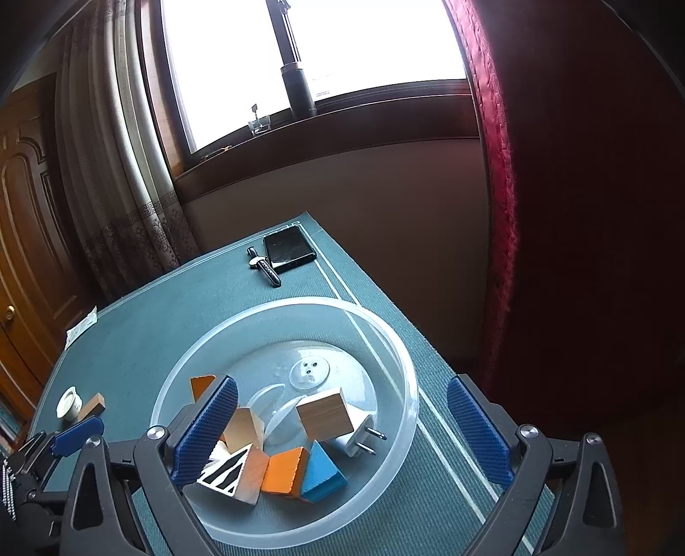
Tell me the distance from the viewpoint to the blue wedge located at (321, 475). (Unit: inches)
~4.9 in
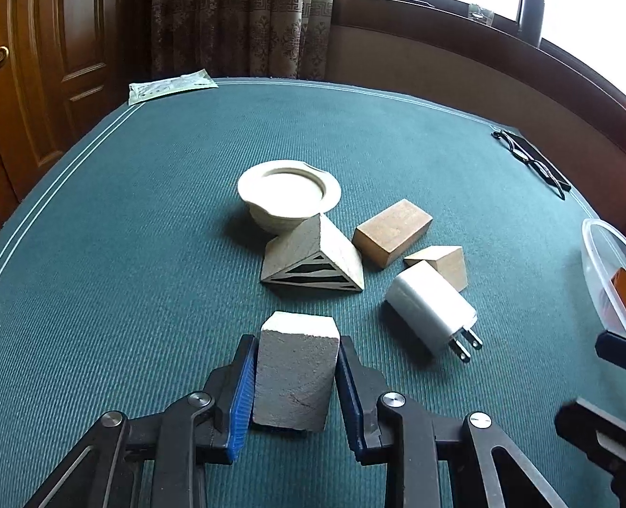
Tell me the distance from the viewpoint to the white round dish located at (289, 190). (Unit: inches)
~7.3 in
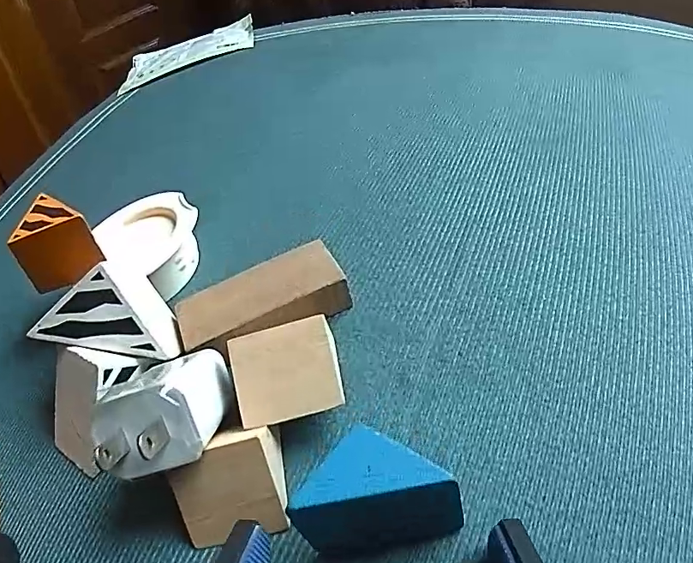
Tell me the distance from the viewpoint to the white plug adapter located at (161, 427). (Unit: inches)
~4.8 in
